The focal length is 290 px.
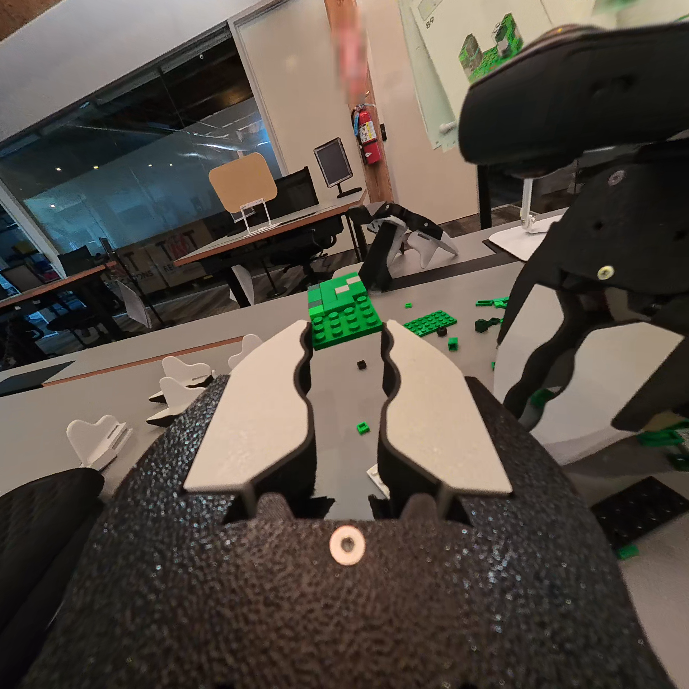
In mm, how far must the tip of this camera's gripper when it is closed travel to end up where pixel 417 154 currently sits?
3851

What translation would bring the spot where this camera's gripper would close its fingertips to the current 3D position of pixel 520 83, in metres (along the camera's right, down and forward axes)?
(0.044, -0.057, -0.071)

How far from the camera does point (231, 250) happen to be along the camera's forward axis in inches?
74.05

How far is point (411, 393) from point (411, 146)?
3900 millimetres

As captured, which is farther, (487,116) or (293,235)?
(293,235)

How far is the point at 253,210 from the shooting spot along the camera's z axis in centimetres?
230.3

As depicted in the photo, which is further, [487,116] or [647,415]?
[647,415]

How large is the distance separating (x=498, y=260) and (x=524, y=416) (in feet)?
0.964

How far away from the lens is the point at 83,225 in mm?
4184

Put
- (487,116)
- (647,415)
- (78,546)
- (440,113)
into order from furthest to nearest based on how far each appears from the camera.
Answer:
(440,113) → (78,546) → (647,415) → (487,116)

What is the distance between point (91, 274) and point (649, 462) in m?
3.446

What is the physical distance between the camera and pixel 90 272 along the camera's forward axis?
2538 mm

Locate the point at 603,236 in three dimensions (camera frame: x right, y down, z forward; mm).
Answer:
(114, -47, 127)

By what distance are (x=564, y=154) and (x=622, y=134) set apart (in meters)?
0.012

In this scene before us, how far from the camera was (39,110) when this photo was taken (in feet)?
10.960

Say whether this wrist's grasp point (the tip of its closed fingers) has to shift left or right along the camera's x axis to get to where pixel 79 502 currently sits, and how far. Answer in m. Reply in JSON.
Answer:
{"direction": "left", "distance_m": 0.222}

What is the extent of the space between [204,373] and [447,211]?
3844mm

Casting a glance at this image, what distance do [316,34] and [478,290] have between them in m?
3.842

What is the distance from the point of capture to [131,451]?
331 mm

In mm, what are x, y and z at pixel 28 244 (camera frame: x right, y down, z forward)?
(-4812, -1526, 4397)

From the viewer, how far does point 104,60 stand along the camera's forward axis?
304.3 cm

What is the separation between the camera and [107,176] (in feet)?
12.461

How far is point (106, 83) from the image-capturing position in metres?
3.143

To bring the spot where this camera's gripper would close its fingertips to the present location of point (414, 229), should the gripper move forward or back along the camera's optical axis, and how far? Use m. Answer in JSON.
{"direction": "forward", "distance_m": 0.274}

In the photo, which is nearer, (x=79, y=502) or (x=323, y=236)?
(x=79, y=502)

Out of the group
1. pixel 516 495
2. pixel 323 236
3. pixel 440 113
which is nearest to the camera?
pixel 516 495

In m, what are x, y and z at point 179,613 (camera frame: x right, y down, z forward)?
(-0.024, 0.039, 0.042)
